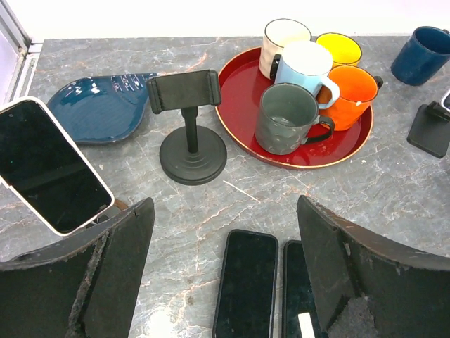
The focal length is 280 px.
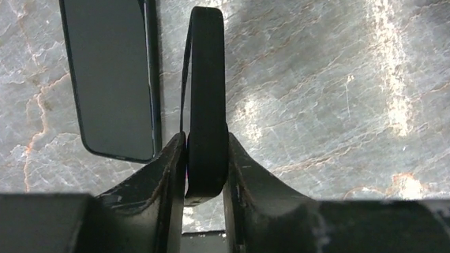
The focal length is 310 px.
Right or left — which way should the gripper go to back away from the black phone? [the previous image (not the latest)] left
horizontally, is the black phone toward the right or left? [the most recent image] left
